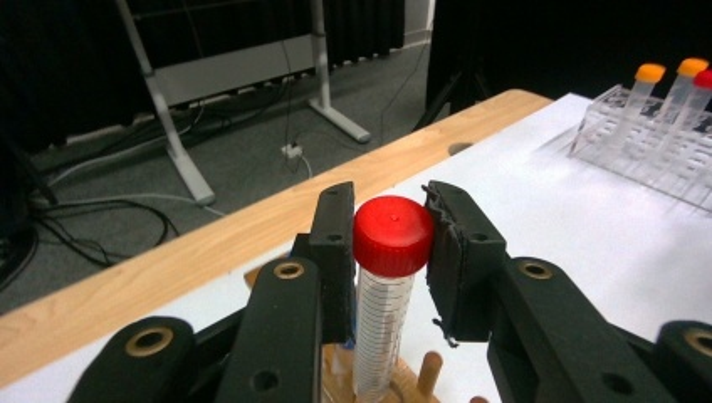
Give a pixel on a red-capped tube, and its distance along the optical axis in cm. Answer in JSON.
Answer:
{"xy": [388, 286], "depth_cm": 9.5}

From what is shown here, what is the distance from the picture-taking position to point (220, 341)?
6.7 centimetres

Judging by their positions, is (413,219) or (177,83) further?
(177,83)

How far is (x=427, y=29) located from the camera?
9.100 ft

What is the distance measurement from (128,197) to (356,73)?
5.043 ft

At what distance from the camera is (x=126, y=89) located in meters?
1.790

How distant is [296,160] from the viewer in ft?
5.252

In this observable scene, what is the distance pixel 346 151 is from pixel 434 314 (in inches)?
54.97

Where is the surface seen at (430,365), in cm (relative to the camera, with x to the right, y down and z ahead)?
(3.9, 8.4, 18.8)

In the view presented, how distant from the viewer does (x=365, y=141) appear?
169.5 cm

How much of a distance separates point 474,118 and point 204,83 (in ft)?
4.326

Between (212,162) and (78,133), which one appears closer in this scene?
(212,162)

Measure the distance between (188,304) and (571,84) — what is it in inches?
47.90

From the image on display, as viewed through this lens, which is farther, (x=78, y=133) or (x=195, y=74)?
(x=78, y=133)

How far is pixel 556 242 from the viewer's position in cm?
34.9

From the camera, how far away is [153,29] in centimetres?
160.0

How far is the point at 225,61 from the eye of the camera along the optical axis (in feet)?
5.046

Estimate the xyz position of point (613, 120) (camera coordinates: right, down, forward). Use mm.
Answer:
(294, -94, 413)
